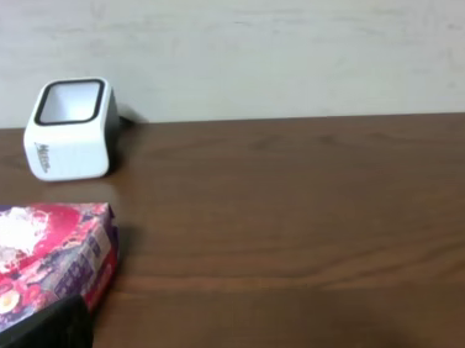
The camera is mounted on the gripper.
Q: how much further forward from the jaw tips to the wrapper
A: 15.4 centimetres
Q: Sideways distance, fingertips to the wrapper?
A: Left 18.1 centimetres
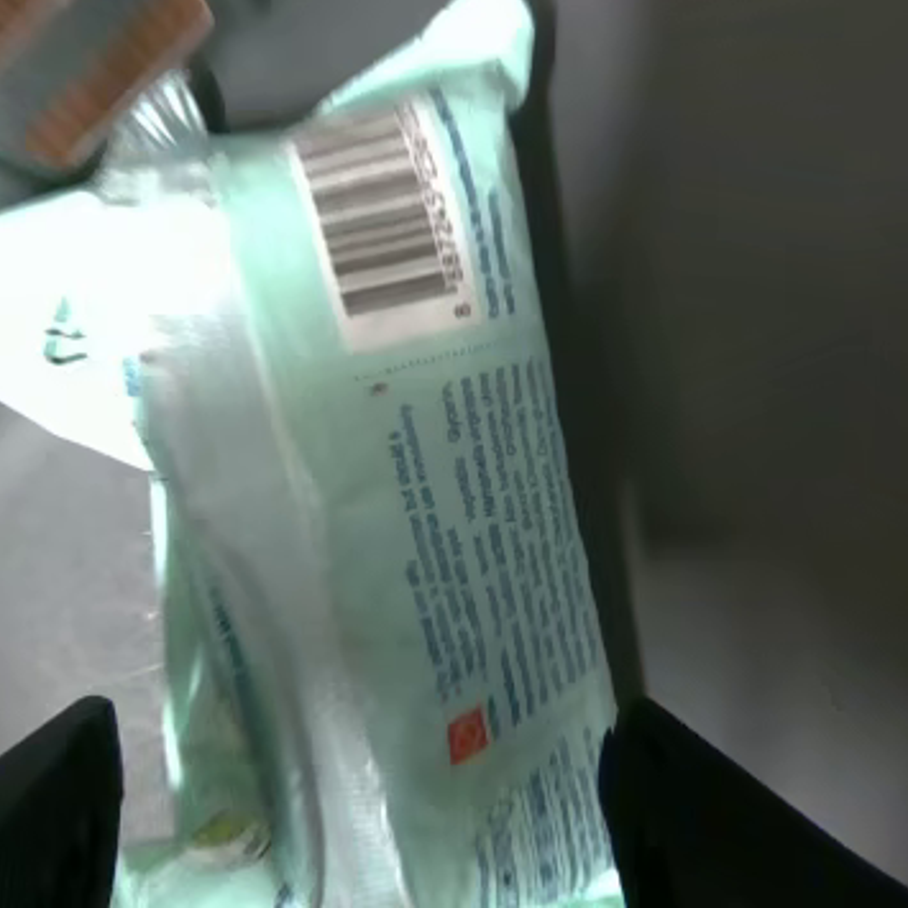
Q: how much further forward from the jaw tips to the packet
A: 1.3 centimetres
Q: Sideways distance, fingertips to the packet?
A: Left 1.1 centimetres
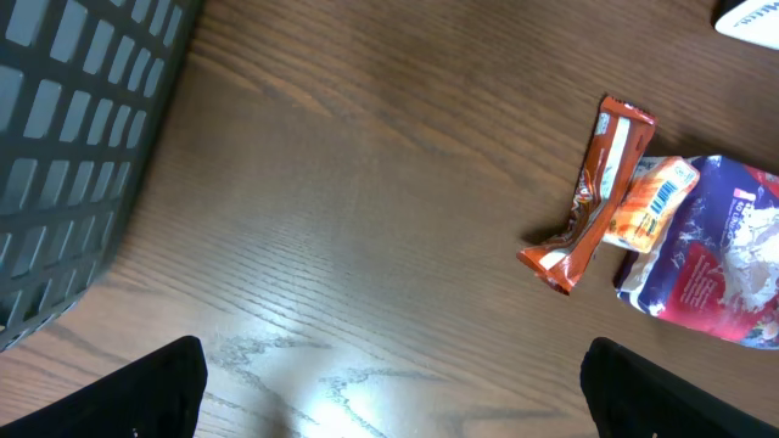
Q: how much further forward from the jaw tips to the packet at (558, 259)
A: 19.8 centimetres
Q: Sideways distance, fingertips to the packet at (558, 259)?
A: Right 13.2 centimetres
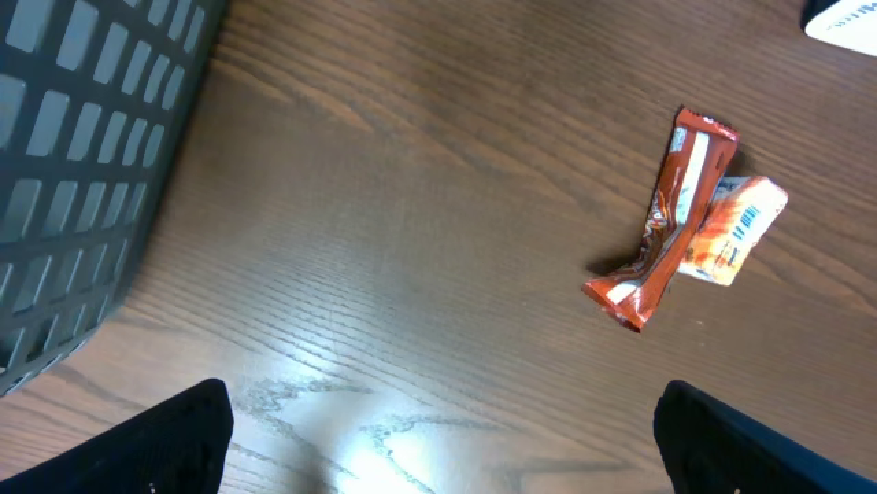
Q: how much further forward from the jaw tips to the red-orange candy bar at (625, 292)
A: 19.7 centimetres
Q: Sideways distance, fingertips to the red-orange candy bar?
A: Right 13.0 centimetres
